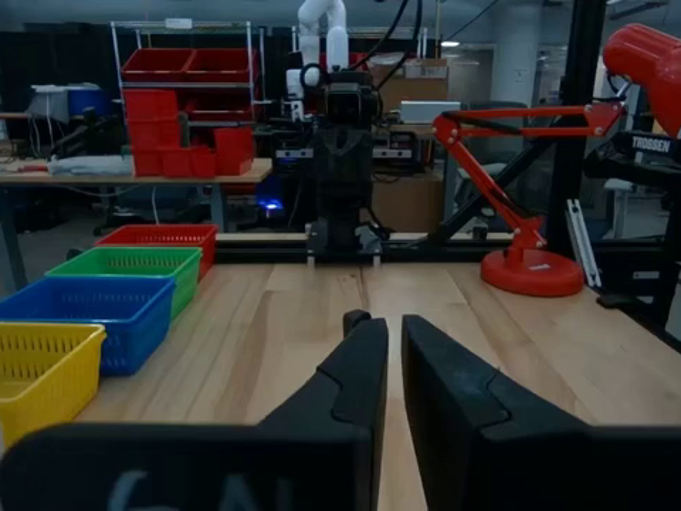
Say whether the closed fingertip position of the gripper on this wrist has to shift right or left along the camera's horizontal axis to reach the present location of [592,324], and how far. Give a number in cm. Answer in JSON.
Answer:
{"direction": "right", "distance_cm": 28.5}

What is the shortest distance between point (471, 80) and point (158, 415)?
156.35 inches

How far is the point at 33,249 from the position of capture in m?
3.305

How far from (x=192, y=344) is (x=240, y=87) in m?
3.527

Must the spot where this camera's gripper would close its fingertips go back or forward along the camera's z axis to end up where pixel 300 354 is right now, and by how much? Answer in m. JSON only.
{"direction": "forward", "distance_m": 0.373}

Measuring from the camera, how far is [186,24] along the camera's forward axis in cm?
393.1

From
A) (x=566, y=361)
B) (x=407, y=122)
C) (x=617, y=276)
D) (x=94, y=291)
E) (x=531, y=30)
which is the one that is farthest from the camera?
(x=531, y=30)

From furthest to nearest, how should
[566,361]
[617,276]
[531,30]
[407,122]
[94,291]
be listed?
1. [531,30]
2. [407,122]
3. [617,276]
4. [94,291]
5. [566,361]

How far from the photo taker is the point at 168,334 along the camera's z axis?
53.0 cm

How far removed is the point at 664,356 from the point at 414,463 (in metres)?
0.314

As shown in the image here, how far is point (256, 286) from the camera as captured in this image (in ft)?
2.194

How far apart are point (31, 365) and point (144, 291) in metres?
0.136

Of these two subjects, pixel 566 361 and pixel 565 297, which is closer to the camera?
pixel 566 361

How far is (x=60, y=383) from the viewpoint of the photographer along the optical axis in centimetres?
35.7

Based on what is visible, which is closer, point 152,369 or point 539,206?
point 152,369

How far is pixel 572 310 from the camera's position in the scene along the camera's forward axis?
1.873 ft

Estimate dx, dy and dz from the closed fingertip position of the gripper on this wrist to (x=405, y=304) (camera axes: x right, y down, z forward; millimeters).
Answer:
(70, 44, 490)

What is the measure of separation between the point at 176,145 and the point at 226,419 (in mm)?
1965

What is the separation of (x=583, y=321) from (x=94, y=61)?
4.768 meters

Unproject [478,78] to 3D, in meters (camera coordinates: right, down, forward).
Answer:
(1.159, -1.479, 3.798)

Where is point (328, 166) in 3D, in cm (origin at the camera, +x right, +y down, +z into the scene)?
(-1.5, -11.4, 59.4)

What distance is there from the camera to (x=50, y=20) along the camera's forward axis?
411.8 cm

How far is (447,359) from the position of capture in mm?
80

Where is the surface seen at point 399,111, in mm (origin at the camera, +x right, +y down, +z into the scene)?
(258, -628, 1998)

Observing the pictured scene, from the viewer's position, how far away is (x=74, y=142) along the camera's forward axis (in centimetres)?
268.2

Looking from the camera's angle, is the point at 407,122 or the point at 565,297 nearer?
the point at 565,297

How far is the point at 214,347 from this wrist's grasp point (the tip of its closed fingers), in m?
0.428
